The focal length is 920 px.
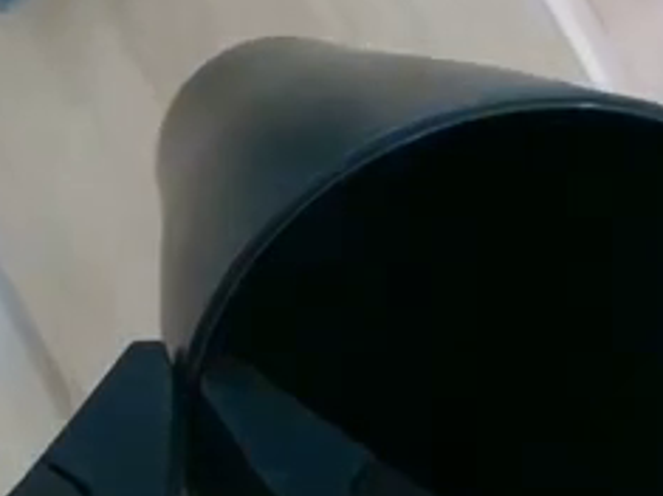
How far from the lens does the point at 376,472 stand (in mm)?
78

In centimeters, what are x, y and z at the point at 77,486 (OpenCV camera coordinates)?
(-1.9, 1.8, 6.8)

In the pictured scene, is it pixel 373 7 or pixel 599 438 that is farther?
pixel 373 7

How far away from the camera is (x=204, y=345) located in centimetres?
9.5

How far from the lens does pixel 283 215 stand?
0.305 feet

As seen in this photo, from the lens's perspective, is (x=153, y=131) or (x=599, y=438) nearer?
(x=599, y=438)

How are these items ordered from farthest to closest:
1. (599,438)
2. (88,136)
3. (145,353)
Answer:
1. (88,136)
2. (599,438)
3. (145,353)

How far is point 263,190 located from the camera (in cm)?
10.2

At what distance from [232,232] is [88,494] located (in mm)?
40

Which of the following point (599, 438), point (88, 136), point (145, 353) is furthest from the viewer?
point (88, 136)

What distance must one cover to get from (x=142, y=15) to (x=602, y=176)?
18.5 centimetres

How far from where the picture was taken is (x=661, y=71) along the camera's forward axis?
37.6 cm

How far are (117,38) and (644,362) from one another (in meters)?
0.199

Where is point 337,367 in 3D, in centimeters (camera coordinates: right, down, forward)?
(0.0, 2.1, 16.8)

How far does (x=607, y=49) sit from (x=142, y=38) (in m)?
0.180

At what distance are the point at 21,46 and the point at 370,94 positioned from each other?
19.9cm

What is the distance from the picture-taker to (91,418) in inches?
3.19

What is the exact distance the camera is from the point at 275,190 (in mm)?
100

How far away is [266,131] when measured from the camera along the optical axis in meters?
0.128

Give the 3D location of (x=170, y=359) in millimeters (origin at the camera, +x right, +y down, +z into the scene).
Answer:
(-18, 12, 101)

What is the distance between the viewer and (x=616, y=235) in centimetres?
14.7

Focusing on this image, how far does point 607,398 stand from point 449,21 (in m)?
0.188

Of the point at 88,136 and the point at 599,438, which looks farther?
the point at 88,136
